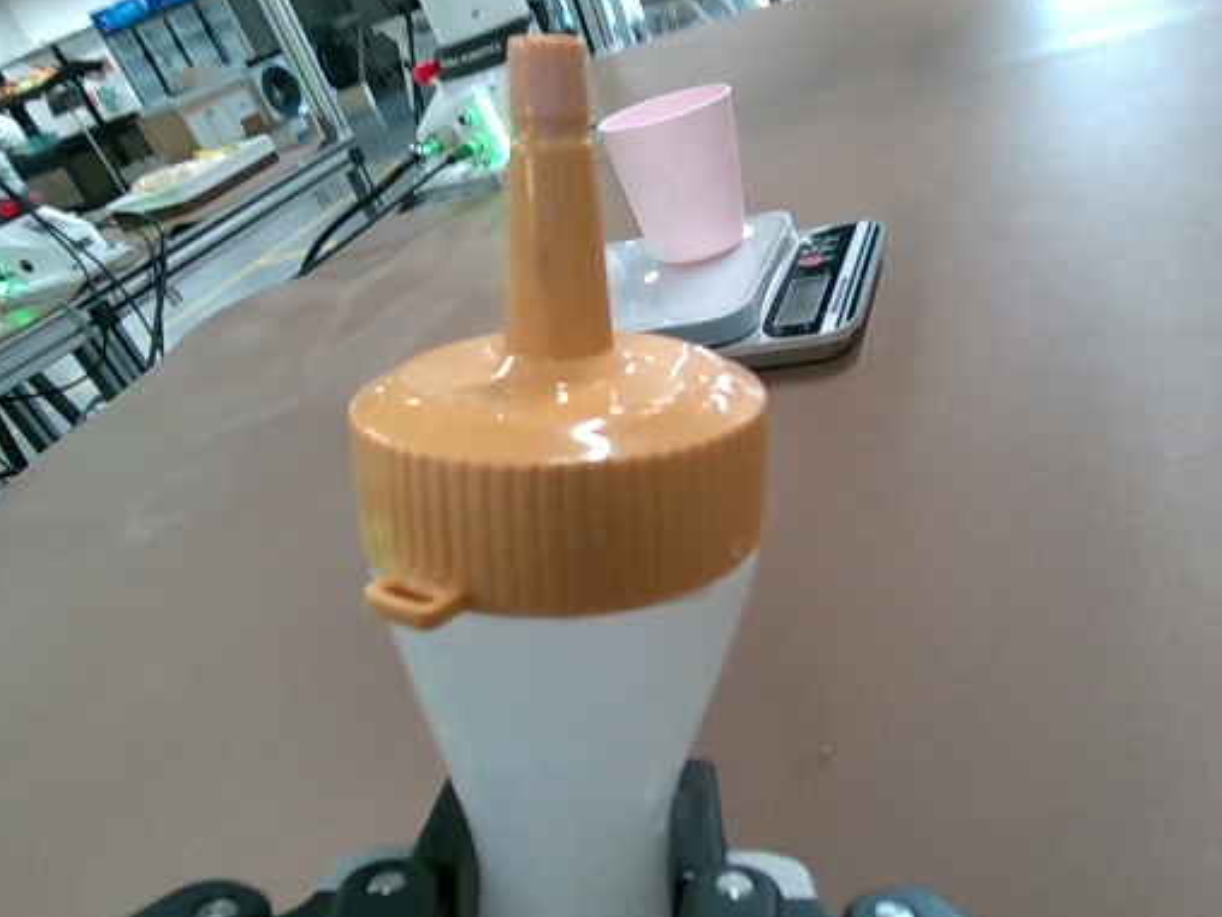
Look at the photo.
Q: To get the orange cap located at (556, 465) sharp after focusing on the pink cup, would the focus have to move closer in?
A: yes
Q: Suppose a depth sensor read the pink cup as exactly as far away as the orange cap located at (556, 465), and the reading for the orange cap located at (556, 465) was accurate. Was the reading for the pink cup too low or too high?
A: too low
